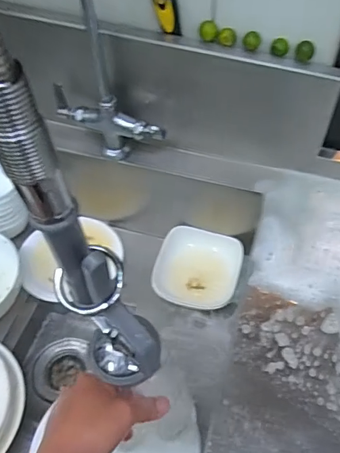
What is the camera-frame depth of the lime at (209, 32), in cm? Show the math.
Edges: (208, 20), (208, 42)
Physical size across the line of sight ≈ 3.2 cm
Size in the image = 42 - 20 = 22 px
Focal length ≈ 460 px
Distance from the camera = focal length × physical size / size in the image = 460 × 3.2 / 22 = 66.9 cm
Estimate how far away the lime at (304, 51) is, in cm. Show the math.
Edges: (305, 40), (305, 63)
Physical size across the line of sight ≈ 3.3 cm
Size in the image = 63 - 40 = 23 px
Distance from the camera = focal length × physical size / size in the image = 460 × 3.3 / 23 = 66.0 cm
